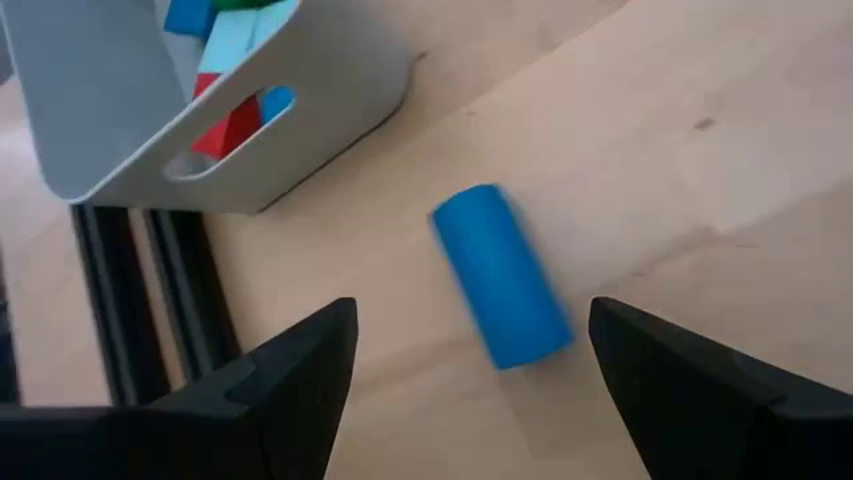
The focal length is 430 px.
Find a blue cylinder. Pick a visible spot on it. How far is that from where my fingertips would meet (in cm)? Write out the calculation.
Where the fingertips would meet: at (470, 320), depth ~ 11.0 cm
Blue cylinder: at (516, 308), depth ~ 14.7 cm
Ahead = object depth - fingertip depth = 14.7 - 11.0 = 3.7 cm
Right of the fingertips ~ 1.9 cm
Down from the fingertips ~ 0.3 cm
Straight-line distance = sqrt(ahead**2 + right**2 + down**2) = sqrt(3.7**2 + 1.9**2 + 0.3**2) = 4.2 cm
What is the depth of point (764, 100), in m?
0.147
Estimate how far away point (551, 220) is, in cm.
17.1
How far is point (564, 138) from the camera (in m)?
0.172
